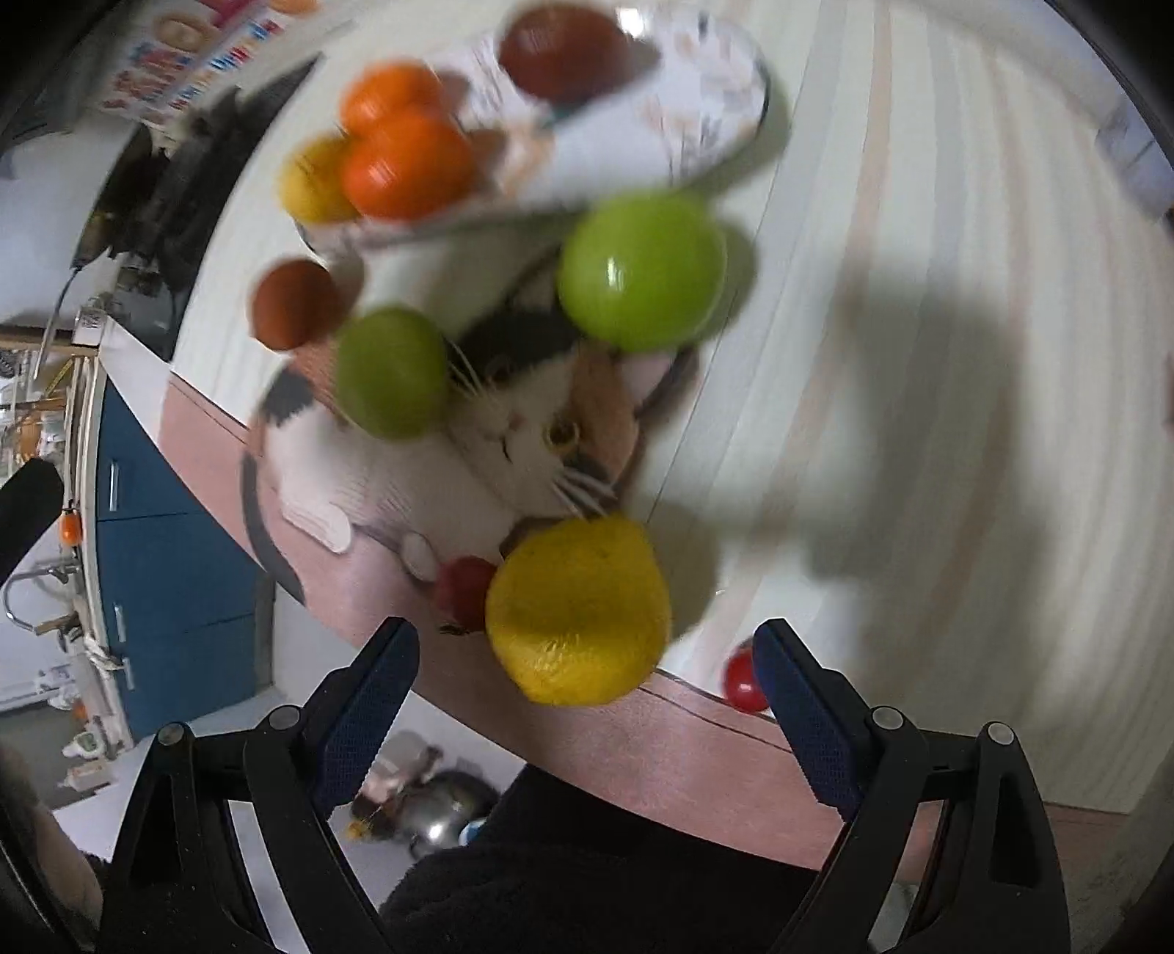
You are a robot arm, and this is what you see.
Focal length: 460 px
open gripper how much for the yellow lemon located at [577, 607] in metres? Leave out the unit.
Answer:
0.061
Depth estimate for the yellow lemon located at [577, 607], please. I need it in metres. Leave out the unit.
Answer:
0.133
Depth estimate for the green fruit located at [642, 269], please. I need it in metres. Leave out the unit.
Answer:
0.126
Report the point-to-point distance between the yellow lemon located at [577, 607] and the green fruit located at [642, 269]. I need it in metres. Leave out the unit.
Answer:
0.105
